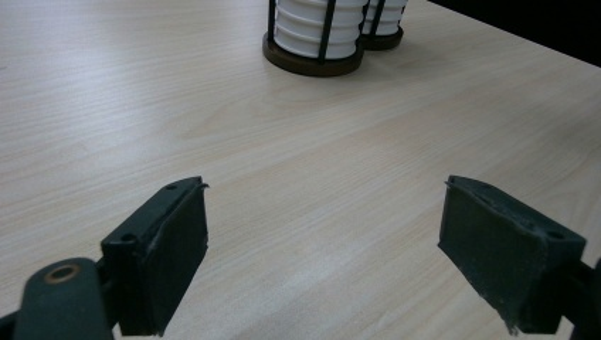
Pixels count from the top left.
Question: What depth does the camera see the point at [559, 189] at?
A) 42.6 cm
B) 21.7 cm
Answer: B) 21.7 cm

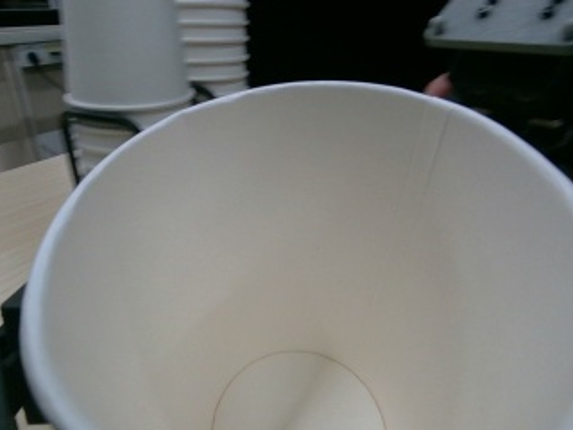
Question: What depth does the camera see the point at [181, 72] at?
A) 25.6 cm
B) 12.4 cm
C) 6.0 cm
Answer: A) 25.6 cm

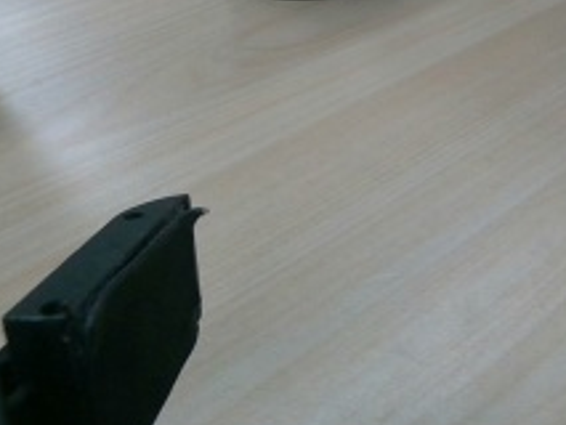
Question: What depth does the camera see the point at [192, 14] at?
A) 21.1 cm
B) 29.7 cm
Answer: B) 29.7 cm

